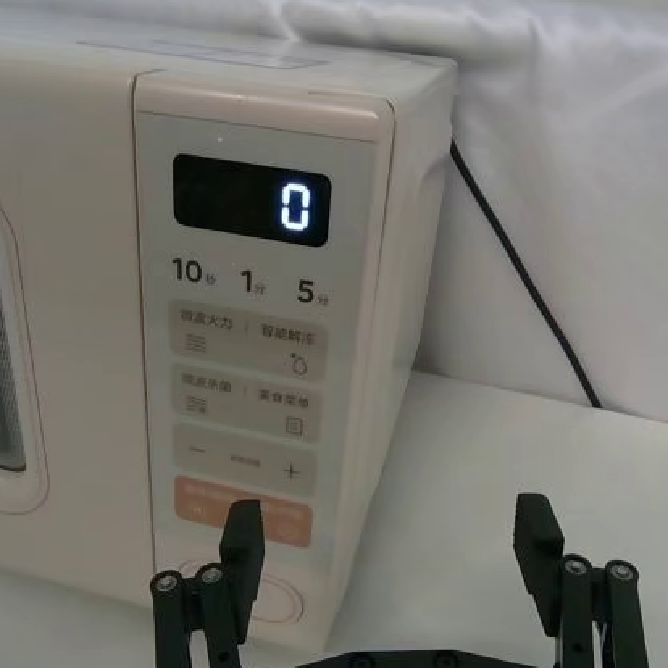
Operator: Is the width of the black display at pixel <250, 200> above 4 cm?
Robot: no
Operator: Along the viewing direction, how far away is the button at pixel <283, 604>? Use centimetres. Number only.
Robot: 27.4
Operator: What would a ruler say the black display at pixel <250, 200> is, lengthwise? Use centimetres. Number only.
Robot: 5.3
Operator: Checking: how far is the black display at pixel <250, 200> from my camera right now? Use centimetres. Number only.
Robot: 20.3
